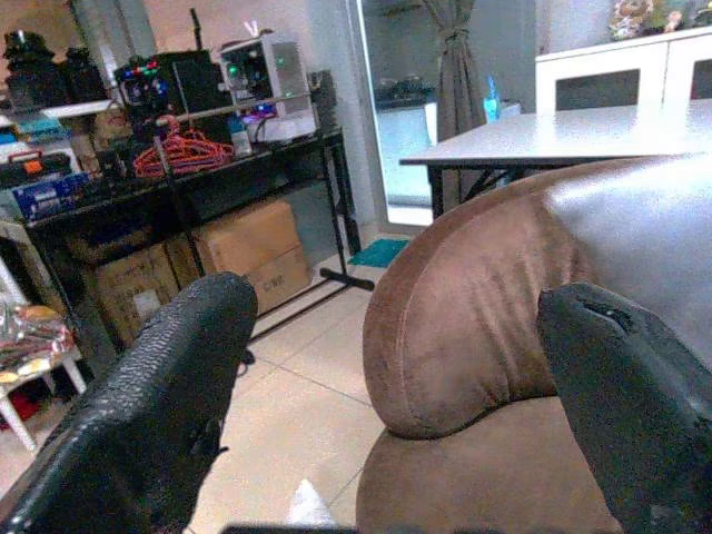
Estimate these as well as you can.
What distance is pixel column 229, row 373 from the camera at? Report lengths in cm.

8.8 cm

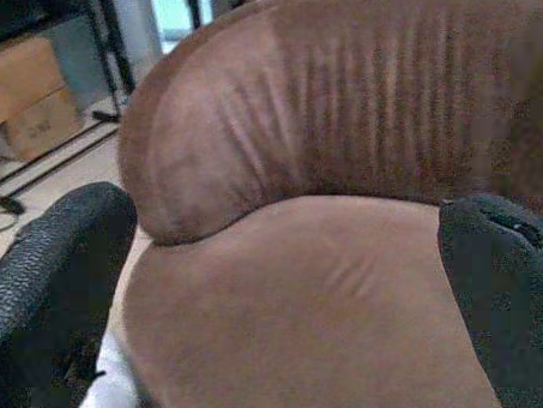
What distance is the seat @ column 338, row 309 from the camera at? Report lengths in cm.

64.4 cm

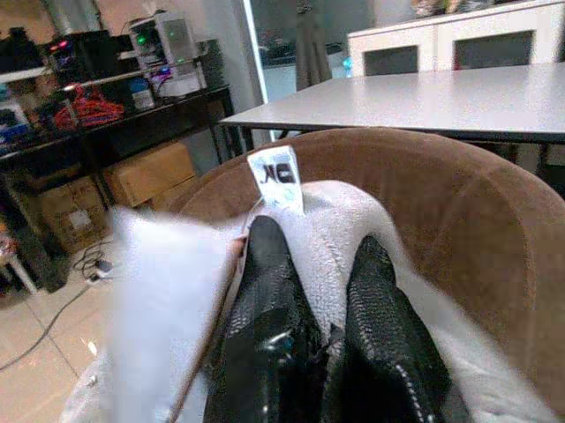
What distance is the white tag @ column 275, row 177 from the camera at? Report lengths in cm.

8.8 cm

